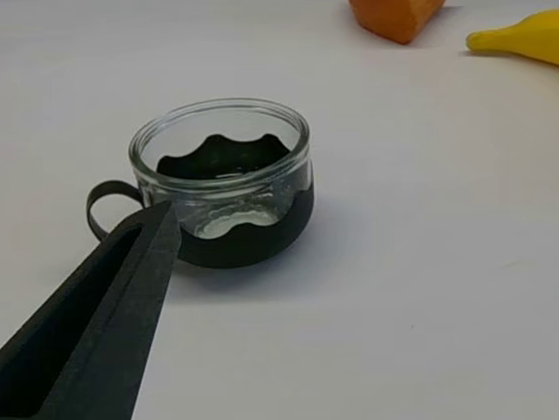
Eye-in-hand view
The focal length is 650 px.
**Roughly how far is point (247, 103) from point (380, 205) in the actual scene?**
Around 3.7 in

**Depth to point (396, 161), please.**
Around 15.8 in

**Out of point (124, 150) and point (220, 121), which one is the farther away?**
Point (124, 150)

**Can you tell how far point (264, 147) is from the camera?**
Around 14.0 in

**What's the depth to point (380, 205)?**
Around 14.7 in

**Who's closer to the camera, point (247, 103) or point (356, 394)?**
Point (356, 394)

